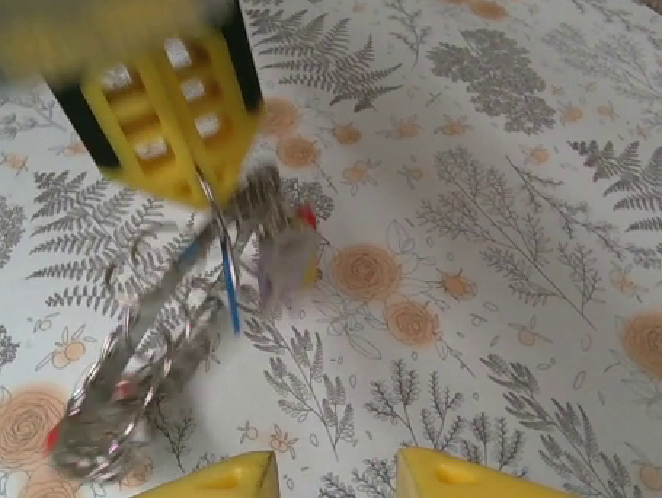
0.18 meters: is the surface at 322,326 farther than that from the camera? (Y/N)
Y.
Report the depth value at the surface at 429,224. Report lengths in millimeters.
It's 361 millimeters away.
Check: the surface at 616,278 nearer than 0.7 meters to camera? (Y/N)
Y.
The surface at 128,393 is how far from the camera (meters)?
About 0.273 meters.
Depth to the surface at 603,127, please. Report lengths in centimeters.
42.6 centimeters, roughly.
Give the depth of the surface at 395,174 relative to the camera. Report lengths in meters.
Close to 0.386 meters.
